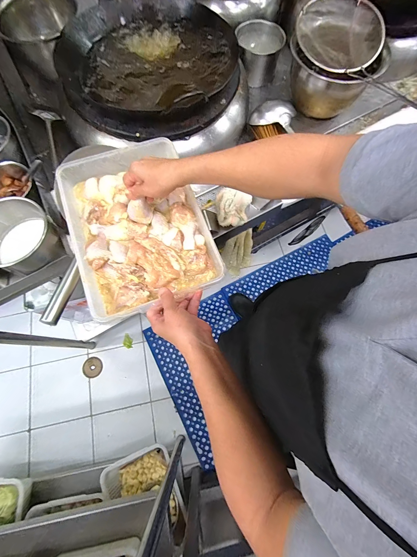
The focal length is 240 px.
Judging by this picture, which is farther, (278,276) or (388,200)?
(278,276)

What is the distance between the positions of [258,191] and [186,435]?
1192mm

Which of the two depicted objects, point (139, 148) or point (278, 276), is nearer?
point (139, 148)

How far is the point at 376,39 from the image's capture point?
2.177ft

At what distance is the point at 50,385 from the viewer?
3.964ft

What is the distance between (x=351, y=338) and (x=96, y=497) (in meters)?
1.16

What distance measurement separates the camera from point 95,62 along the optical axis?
2.065ft

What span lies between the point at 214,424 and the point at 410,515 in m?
0.23

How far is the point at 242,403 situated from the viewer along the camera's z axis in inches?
13.38

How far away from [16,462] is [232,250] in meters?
1.42

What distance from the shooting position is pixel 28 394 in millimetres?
1217

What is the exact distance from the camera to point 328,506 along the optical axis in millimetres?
184

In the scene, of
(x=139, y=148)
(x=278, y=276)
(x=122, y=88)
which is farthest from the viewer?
(x=278, y=276)

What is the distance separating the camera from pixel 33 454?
3.710 feet

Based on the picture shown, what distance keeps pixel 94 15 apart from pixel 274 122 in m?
0.56

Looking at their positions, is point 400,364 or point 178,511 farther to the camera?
point 178,511

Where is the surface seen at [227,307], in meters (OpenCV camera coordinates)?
(0.107, 0.161, 1.340)

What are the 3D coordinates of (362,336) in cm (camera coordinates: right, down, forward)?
(12.4, 4.7, 19.1)

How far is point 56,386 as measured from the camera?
47.55 inches

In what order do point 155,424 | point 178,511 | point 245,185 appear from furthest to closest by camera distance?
point 155,424 → point 178,511 → point 245,185

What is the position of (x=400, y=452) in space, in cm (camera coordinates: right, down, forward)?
(12.0, 10.8, 14.8)

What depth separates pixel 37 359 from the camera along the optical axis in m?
1.25

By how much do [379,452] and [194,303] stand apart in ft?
1.09
